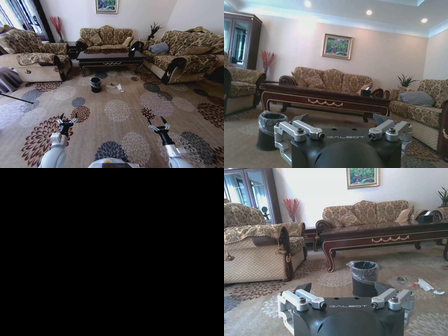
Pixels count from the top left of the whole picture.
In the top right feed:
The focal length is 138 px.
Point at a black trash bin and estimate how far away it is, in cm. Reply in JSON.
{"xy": [269, 128], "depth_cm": 111.0}
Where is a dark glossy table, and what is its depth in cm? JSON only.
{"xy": [325, 100], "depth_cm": 178.9}
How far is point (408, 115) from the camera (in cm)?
195.2
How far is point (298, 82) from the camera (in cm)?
306.1
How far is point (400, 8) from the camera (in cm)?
312.7
